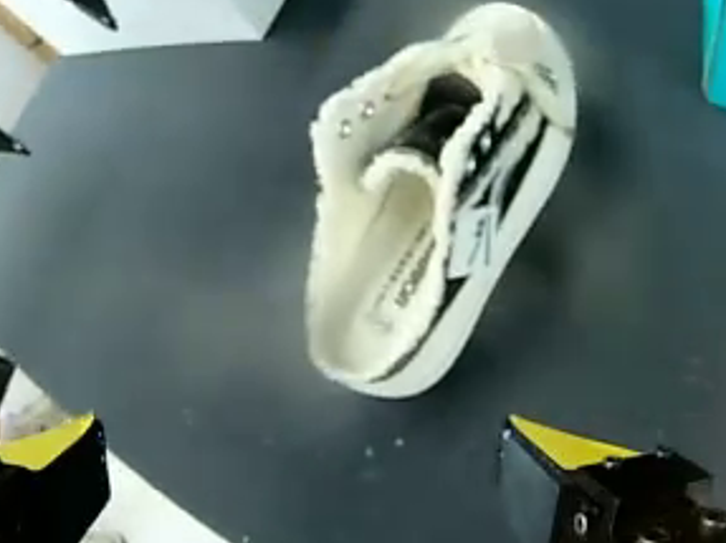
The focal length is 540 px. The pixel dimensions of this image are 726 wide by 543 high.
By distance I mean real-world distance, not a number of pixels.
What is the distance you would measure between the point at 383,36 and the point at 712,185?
0.274m

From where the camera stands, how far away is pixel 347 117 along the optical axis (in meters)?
0.268

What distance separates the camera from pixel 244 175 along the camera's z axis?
1.325ft

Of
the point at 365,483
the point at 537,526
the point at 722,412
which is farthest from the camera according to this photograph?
the point at 365,483

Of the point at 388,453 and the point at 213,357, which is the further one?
the point at 213,357

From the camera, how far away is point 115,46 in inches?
21.74

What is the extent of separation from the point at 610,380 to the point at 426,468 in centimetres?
11.1

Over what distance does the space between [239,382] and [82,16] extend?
0.460 m

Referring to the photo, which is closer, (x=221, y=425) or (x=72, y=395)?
(x=221, y=425)

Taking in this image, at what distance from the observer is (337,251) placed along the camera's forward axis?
0.287 metres

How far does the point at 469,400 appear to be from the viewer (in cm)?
28.6

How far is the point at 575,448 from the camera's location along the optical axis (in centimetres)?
9.0

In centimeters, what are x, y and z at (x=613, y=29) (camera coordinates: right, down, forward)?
(18.6, -17.1, 32.9)

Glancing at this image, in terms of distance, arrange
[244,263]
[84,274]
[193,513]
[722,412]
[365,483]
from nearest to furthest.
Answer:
[722,412], [365,483], [193,513], [244,263], [84,274]

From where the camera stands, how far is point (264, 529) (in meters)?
0.299

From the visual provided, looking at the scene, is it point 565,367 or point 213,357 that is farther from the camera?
point 213,357

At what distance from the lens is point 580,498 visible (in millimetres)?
74

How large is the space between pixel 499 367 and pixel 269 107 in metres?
0.277

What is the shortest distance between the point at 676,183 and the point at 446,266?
162 millimetres

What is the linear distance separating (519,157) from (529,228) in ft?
0.170

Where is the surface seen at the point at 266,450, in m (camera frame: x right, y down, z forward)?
(-0.058, 0.112, 0.317)

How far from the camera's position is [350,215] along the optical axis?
11.22 inches

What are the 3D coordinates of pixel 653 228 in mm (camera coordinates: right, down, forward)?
(170, -23, 278)
